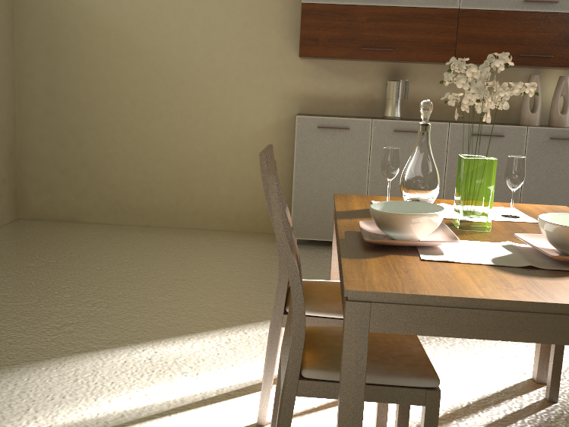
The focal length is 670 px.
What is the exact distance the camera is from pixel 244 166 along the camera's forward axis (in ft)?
18.3

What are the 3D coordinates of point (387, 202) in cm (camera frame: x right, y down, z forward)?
(33, -4, 219)

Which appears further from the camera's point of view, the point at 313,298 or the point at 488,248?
the point at 313,298

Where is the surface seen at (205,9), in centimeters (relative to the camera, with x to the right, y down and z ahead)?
(-63, -164, 535)

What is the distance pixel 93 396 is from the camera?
269cm

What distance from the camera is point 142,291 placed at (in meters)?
4.01

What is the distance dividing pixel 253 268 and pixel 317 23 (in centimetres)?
189

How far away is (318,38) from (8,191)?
2831 millimetres

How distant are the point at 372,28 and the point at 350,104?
2.23 feet

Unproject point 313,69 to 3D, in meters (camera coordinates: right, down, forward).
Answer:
(0.23, -1.16, 5.39)

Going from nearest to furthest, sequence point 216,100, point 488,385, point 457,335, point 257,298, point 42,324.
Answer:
point 457,335, point 488,385, point 42,324, point 257,298, point 216,100

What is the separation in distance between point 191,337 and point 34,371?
30.1 inches

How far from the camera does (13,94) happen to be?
5508 mm

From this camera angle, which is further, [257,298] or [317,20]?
[317,20]

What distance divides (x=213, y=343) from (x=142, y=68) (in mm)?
2961

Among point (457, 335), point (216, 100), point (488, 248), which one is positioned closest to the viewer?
point (457, 335)

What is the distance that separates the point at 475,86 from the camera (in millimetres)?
2213

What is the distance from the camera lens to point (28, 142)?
5.63 meters

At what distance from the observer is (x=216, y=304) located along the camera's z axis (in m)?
3.85

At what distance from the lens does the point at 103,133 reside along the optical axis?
558cm

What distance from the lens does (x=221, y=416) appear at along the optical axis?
2580 millimetres

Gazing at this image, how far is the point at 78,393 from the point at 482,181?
5.77ft
